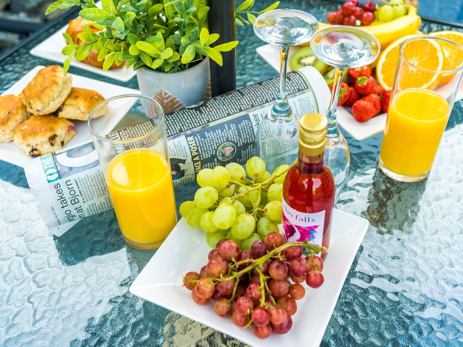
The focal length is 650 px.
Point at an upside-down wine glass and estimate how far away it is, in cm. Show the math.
Location: (342, 59)
Endpoints: (335, 203), (346, 25)
Apparent size = sqrt((346 - 335)^2 + (203 - 25)^2) = 178 px
Actual size ≈ 16.8 cm
Distance from the camera = focal length * actual size / apparent size = 650 * 16.8 / 178 = 61.3 cm
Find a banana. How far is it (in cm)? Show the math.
Location: (389, 28)
Endpoints: (301, 44), (421, 24)
Apparent size = sqrt((421 - 301)^2 + (44 - 24)^2) = 122 px
Actual size ≈ 17.9 cm
Distance from the camera = focal length * actual size / apparent size = 650 * 17.9 / 122 = 95.4 cm
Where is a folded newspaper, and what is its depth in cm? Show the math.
Location: (186, 143)
Endpoints: (35, 198), (325, 85)
Apparent size = sqrt((325 - 35)^2 + (198 - 85)^2) = 311 px
Actual size ≈ 36.5 cm
Distance from the camera = focal length * actual size / apparent size = 650 * 36.5 / 311 = 76.3 cm
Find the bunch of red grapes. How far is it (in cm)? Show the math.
Location: (257, 282)
Endpoints: (187, 287), (322, 275)
Apparent size = sqrt((322 - 187)^2 + (287 - 275)^2) = 136 px
Actual size ≈ 12.4 cm
Distance from the camera = focal length * actual size / apparent size = 650 * 12.4 / 136 = 59.3 cm
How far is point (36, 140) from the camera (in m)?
0.800
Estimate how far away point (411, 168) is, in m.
0.768
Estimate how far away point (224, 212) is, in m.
0.643
